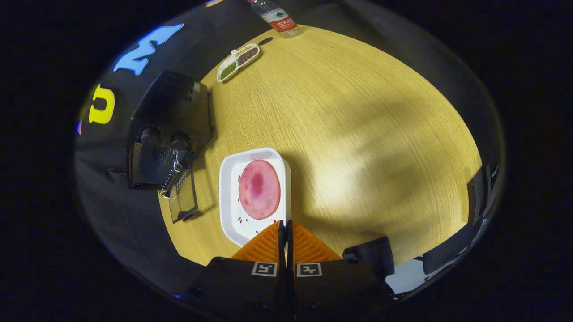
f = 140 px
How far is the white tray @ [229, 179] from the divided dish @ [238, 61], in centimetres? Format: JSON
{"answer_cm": 38.6}
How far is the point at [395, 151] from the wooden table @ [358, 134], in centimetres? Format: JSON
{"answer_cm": 4.8}
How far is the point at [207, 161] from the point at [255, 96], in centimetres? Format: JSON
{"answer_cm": 18.9}
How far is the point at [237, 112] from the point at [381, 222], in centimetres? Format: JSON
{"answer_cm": 31.3}
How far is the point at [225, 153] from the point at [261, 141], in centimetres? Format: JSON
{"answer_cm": 9.0}
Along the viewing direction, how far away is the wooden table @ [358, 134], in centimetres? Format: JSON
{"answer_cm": 14.8}
